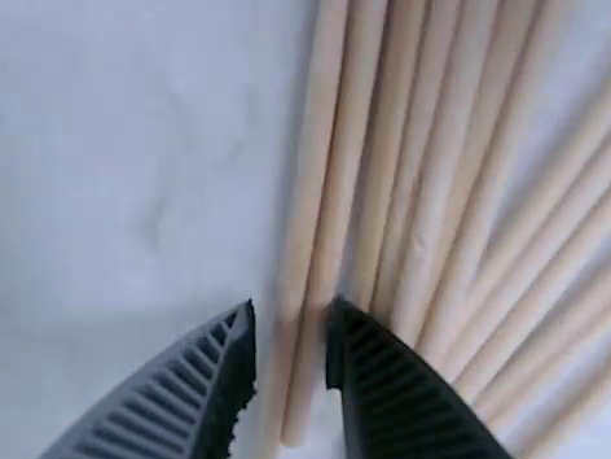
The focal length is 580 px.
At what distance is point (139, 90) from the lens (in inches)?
4.45

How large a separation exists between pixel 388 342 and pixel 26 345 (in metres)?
0.08

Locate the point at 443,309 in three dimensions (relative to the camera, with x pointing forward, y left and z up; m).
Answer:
(0.125, -0.029, -0.017)

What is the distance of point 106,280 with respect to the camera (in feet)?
0.42

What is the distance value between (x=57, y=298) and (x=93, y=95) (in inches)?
1.86

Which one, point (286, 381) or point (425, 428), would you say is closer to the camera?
point (425, 428)

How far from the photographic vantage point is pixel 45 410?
141 millimetres

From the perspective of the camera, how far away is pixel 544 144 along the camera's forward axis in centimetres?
11.6

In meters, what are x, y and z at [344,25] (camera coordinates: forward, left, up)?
(0.107, -0.007, 0.037)

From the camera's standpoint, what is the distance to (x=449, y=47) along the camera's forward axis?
108 mm

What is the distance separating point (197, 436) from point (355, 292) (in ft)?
0.16

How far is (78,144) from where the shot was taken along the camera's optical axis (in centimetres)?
11.7

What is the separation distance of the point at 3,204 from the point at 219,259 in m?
0.05

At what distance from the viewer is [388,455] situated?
0.290ft

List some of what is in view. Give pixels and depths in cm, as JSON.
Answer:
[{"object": "loose wooden chopsticks", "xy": [447, 166], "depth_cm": 11.5}]

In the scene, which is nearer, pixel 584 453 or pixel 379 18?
pixel 379 18

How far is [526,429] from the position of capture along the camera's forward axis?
5.58 inches

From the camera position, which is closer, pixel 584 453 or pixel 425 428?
pixel 425 428
